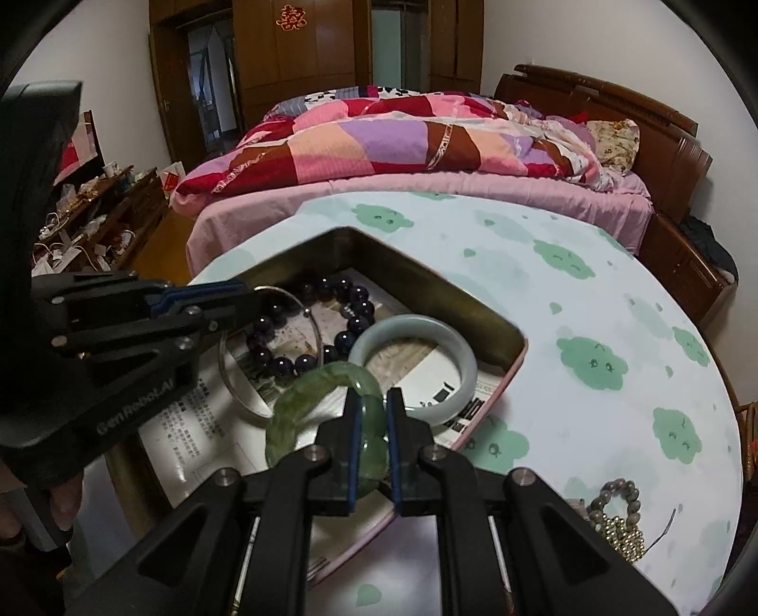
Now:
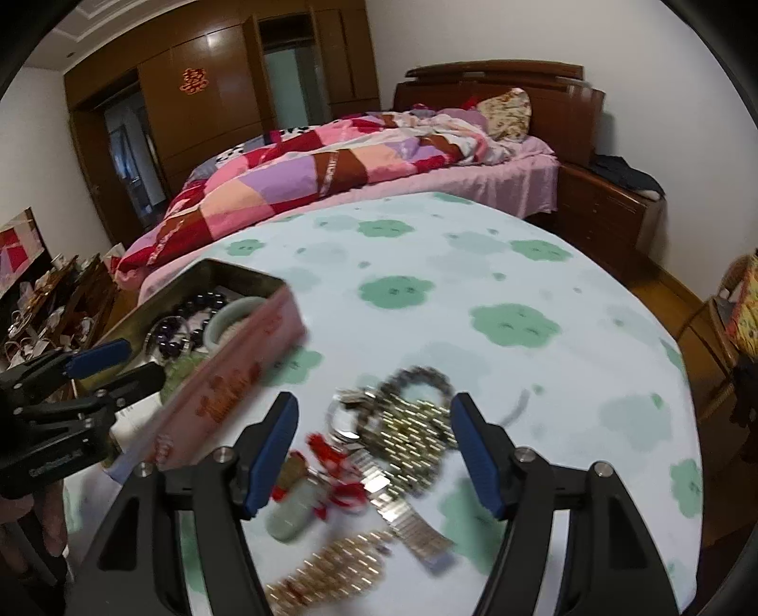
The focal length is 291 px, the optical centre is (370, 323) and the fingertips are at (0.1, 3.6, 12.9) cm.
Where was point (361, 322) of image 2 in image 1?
[567, 398]
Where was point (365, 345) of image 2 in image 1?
[572, 435]
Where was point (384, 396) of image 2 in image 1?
[598, 514]
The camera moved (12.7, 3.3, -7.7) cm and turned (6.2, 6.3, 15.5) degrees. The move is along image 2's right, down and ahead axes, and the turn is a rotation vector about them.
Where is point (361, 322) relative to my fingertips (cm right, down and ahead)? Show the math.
Same point in image 1: (567, 398)
Lens distortion: too large to triangulate
Depth by eye: about 23.5 cm
Right of the camera = (x - centre x) * depth / focal length = (361 - 370) * 23.5 / 291 = -0.7 cm
Down from the camera = (y - centre y) * depth / focal length = (322 - 323) * 23.5 / 291 = -0.1 cm
Offset = (right, down, depth) - fingertips = (-0.7, -0.1, 23.5) - (0.1, 3.6, 12.9) = (-0.8, -3.7, 10.6) cm
Would the fingertips close on that exact spot? no
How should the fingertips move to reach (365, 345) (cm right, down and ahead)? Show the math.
Same point in image 1: (572, 435)
Lens distortion: too large to triangulate
Depth by eye: about 21.8 cm
Right of the camera = (x - centre x) * depth / focal length = (365 - 370) * 21.8 / 291 = -0.4 cm
Down from the camera = (y - centre y) * depth / focal length = (345 - 323) * 21.8 / 291 = 1.6 cm
Offset = (right, down, depth) - fingertips = (-0.4, 1.6, 21.8) - (0.1, 3.6, 12.9) = (-0.5, -2.0, 8.9) cm
Would the fingertips close on that exact spot? no
